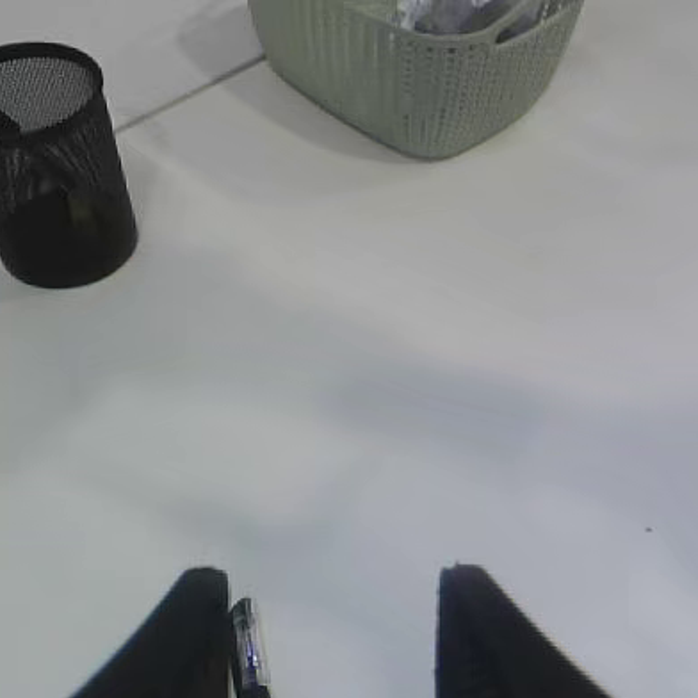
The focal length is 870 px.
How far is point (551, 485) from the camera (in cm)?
41.0
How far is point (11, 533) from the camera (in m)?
0.401
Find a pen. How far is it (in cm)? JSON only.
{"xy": [250, 672], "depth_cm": 35.2}
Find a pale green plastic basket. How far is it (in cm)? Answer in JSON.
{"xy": [431, 97], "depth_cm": 51.7}
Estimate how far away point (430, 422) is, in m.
0.434
